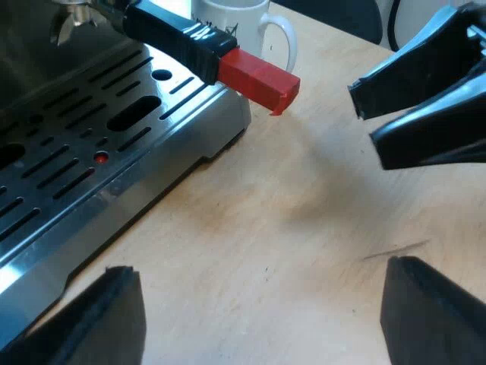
How broad is the red-ended handle @ (x=254, y=76)?
A) 1.2 centimetres
B) 0.3 centimetres
C) 0.6 centimetres
D) 2.4 centimetres
-> D)
Give me the range from the camera to the machine @ (x=113, y=152).
A) 76.3 centimetres
B) 35.0 centimetres
C) 23.7 centimetres
D) 51.7 centimetres
-> B)
Figure out the length of the red-ended handle @ (x=254, y=76).
A) 1.1 centimetres
B) 4.9 centimetres
C) 2.3 centimetres
-> B)
Depth estimate for the red-ended handle @ (x=254, y=76), please.
A) 7.4 centimetres
B) 11.3 centimetres
C) 26.2 centimetres
D) 17.2 centimetres
-> C)
